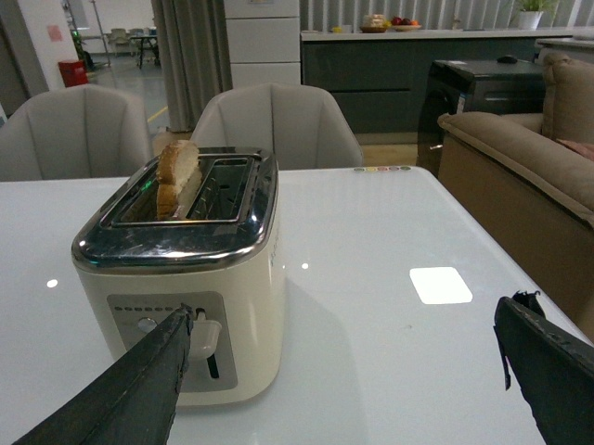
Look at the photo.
Where along the depth axis is the brown sofa seen at [520, 158], counting from the camera in centimeters? Digits only. 120.0
Compute the depth of the surface at [318, 428] in camera coordinates. Use centimeters. Digits only. 34.0
Can you estimate how far the brown sofa seen at [520, 158] is from the surface at [318, 428] in centimeters? Digits only. 118.8
Is the surface at [215, 391] nearer to the point the photo was taken from than the surface at [156, 276]? No.
Range to the surface at [223, 121] in centimeters? Digits only. 102.3
Of the surface at [300, 291] and the surface at [278, 148], which one is farther from the camera? surface at [278, 148]
The surface at [520, 354] is how far from the camera in centimeters? Digits only. 8.9
